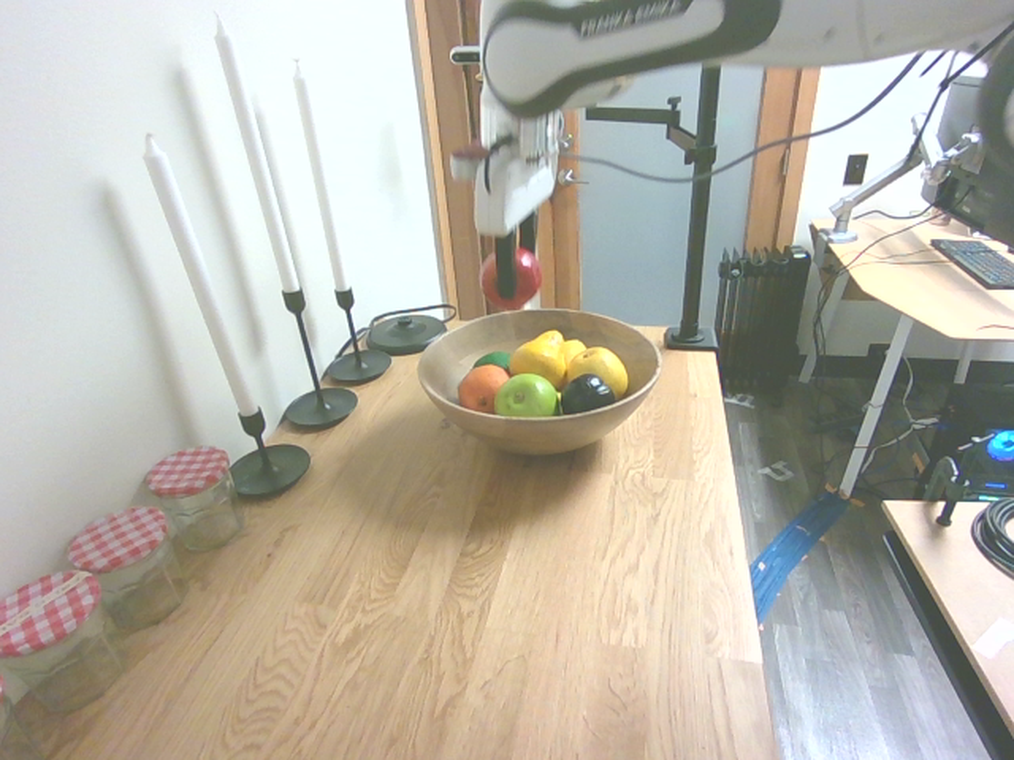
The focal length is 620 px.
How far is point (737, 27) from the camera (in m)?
0.448
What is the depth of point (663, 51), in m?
0.479
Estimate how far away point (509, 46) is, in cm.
52.5
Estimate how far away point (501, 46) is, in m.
0.530
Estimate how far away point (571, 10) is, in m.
0.494
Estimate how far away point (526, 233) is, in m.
0.801
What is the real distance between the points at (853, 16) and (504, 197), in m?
0.333
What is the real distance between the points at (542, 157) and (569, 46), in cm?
24.4
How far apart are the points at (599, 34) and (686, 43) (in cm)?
6.9
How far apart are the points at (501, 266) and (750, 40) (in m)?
0.375
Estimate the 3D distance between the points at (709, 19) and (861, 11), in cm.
10.1
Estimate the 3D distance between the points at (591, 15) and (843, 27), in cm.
18.2
